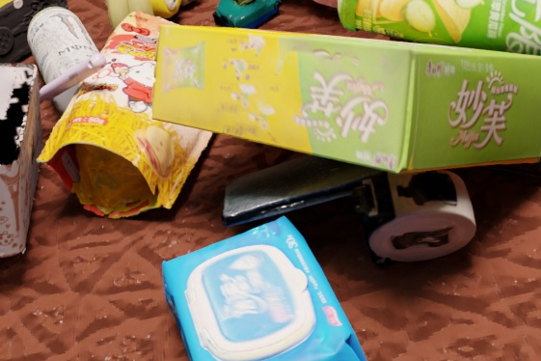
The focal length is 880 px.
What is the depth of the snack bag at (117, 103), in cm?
72.0
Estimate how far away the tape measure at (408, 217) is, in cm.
53.1
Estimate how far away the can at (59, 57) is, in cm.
83.4
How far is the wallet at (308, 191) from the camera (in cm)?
59.4
